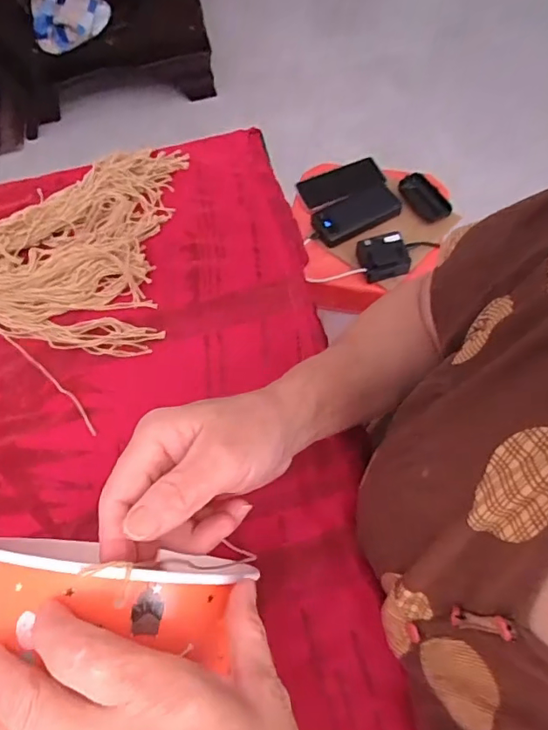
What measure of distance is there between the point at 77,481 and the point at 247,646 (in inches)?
9.14

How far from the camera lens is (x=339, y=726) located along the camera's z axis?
12.24 inches

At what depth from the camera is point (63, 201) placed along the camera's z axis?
0.51m

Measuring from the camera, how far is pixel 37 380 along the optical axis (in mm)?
445

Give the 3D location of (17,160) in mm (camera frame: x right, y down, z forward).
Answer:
(-936, -742, 1807)

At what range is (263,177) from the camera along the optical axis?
51.6cm

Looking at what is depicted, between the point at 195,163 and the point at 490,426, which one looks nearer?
the point at 490,426

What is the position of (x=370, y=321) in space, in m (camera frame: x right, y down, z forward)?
(0.076, -0.034, 0.388)

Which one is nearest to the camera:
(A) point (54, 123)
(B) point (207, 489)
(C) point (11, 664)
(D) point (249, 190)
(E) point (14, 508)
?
(C) point (11, 664)

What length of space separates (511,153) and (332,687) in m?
2.04

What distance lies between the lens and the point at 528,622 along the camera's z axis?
0.723 feet

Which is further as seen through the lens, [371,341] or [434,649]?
[371,341]

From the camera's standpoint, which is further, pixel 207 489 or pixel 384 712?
pixel 384 712

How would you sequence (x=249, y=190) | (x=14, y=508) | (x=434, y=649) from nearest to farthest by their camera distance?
(x=434, y=649), (x=14, y=508), (x=249, y=190)

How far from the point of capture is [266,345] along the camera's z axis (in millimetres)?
447

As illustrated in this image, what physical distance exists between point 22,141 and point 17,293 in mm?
1622

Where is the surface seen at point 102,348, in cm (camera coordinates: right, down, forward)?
(-15.9, -1.5, 45.3)

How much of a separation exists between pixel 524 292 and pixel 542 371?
51 mm

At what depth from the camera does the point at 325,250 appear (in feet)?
2.93

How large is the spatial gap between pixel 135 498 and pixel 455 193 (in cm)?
195.4

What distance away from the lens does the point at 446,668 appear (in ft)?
0.86

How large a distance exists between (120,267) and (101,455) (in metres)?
0.18

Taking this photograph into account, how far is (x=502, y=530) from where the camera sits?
23.5 cm
